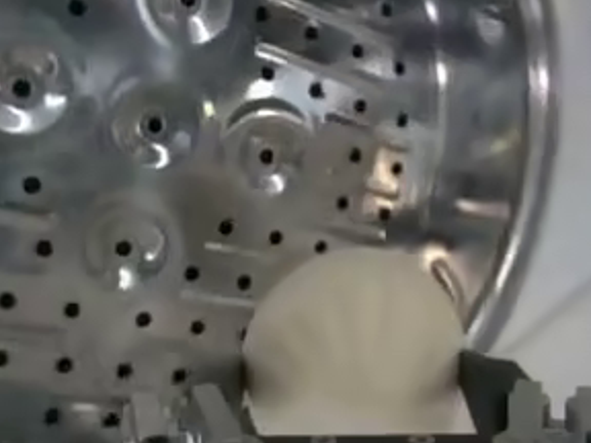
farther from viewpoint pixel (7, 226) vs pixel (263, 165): Pixel (263, 165)
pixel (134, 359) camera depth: 11.4 in
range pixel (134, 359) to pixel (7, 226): 3.0 in
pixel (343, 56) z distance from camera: 12.0 in
